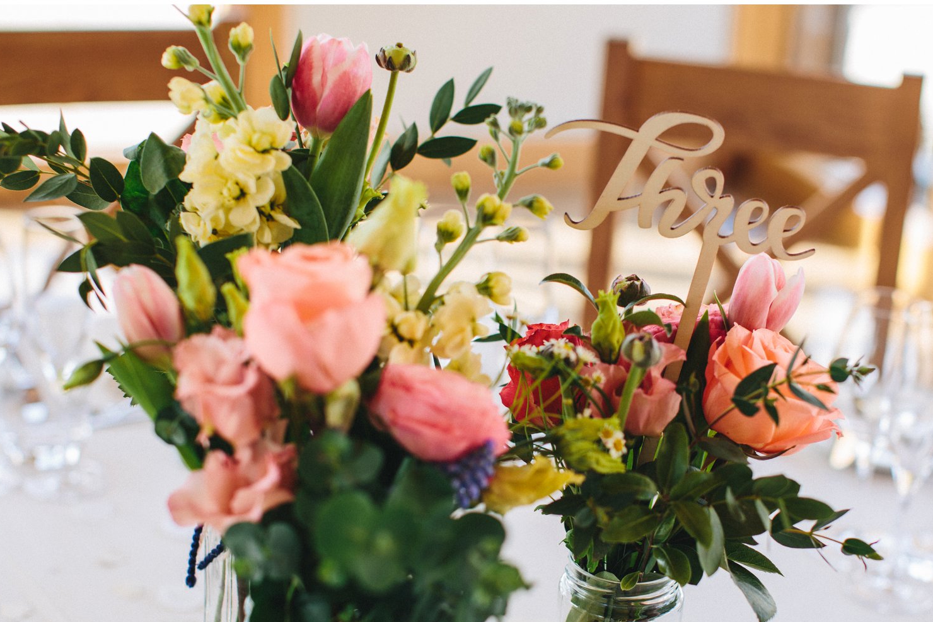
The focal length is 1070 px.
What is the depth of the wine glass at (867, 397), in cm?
115.1
